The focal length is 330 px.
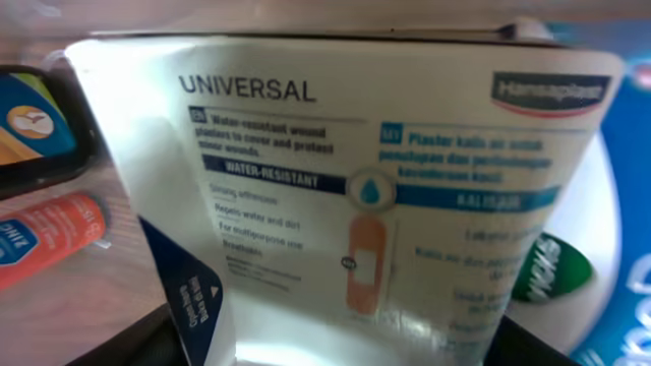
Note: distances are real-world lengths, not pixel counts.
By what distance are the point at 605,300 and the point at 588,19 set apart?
9.5 centimetres

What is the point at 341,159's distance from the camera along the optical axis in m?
0.057

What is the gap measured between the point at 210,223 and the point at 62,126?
11.7 centimetres

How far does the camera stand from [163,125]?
0.062 meters

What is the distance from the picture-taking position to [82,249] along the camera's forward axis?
0.191 meters

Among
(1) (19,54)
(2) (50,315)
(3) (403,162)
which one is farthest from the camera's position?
(2) (50,315)

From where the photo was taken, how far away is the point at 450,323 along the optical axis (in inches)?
2.56

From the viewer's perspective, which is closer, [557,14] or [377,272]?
[377,272]

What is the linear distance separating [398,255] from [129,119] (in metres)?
0.057

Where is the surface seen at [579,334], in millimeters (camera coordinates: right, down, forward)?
(96, 57, 122)

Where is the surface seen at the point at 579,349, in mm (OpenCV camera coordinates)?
(98, 64, 124)

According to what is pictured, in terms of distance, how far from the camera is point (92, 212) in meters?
0.167

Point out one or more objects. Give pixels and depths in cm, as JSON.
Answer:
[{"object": "white plaster box", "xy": [346, 183], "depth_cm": 5.8}, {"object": "orange tube", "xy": [51, 234], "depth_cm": 14.6}, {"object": "dark-edged pack", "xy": [30, 121], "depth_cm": 12.9}, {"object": "blue packet", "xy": [620, 203], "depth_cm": 10.7}]

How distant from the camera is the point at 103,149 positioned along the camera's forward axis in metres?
0.163

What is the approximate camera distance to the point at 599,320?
0.391 feet

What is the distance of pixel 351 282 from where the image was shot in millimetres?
68

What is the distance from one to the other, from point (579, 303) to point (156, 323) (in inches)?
5.47

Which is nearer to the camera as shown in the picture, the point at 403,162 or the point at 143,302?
the point at 403,162
